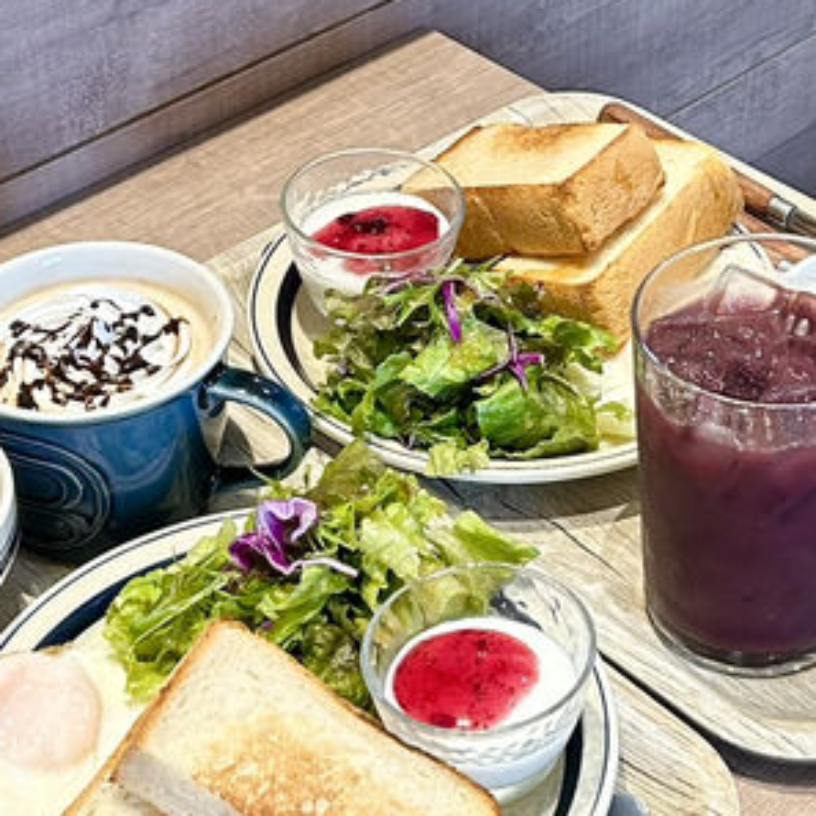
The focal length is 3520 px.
### Of point <789, 267> and point <215, 146>, which one is farther from the camera? Tell me briefly.
The farther one is point <215, 146>.

### Looking at this photo, what's the depth of the tall drinking glass at <759, 443>? Tell me briefly.
Estimated at 1.13 meters.

### How far is it from point <561, 523> over to point <295, 726>? Tell me briefly.
Best guess: 0.18 meters.

